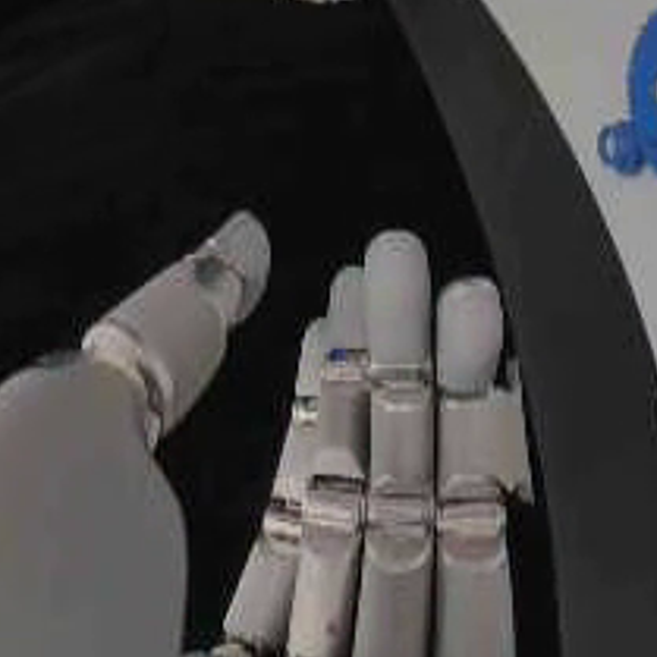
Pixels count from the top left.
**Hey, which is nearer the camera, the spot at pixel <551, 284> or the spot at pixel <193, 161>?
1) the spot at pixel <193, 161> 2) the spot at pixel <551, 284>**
2) the spot at pixel <551, 284>

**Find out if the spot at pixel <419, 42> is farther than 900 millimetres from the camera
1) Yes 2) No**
2) No

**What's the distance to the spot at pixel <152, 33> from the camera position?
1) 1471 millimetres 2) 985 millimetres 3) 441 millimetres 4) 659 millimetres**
2) 985 millimetres

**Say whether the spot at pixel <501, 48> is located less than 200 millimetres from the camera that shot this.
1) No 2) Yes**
1) No

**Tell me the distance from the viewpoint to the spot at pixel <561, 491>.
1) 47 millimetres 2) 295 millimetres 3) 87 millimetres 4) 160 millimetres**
2) 295 millimetres

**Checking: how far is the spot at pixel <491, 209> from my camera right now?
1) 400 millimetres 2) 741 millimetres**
1) 400 millimetres

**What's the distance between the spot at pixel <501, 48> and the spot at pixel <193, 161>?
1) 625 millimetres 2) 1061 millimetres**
1) 625 millimetres

